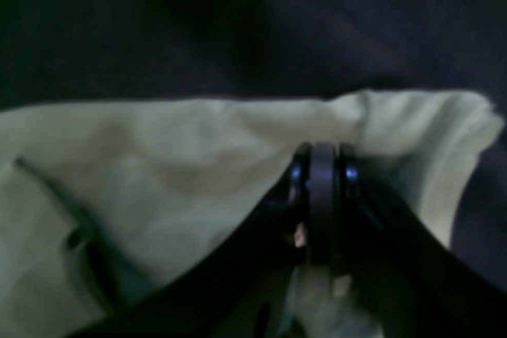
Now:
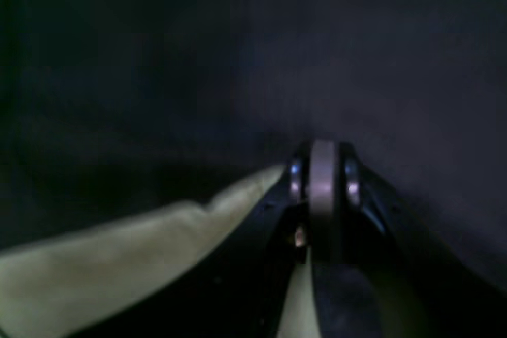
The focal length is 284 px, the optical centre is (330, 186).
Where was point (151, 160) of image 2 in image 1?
[293, 30]
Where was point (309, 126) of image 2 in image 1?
[495, 17]
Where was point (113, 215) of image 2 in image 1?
[242, 91]
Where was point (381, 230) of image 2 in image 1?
on the gripper
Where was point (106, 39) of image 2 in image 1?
out of view
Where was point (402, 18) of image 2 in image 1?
out of view
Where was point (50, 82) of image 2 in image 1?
out of view
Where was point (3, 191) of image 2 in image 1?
[121, 42]
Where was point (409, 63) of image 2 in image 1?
out of view
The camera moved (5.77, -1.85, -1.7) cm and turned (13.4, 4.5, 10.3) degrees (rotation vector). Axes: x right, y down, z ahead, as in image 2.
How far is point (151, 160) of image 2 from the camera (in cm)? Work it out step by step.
Same point in image 1: (293, 30)
Lens distortion: small
Corrected for the turn = (293, 30) rotated by (-13.4, -4.5, -10.3) degrees = (255, 116)
Disparity in x = 255 − 151 = 104 px
Pixels from centre = 255 − 330 = -75 px
Depth = (focal length × move right − pixels from centre × move ahead) ÷ disparity = (284 × 5.77 − (-75) × (-1.7)) ÷ 104 = (1638.68 − 127.5) ÷ 104 = 1511.18 ÷ 104 = 14.5 cm
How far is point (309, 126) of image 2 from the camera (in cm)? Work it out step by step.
Same point in image 1: (495, 17)
Lens distortion: small
Corrected for the turn = (495, 17) rotated by (-13.4, -4.5, -10.3) degrees = (429, 81)
Disparity in x = 429 − 309 = 120 px
Pixels from centre = 429 − 330 = 99 px
Depth = (focal length × move right − pixels from centre × move ahead) ÷ disparity = (284 × 5.77 − 99 × (-1.7)) ÷ 120 = (1638.68 − (-168.3)) ÷ 120 = 1806.98 ÷ 120 = 15.1 cm
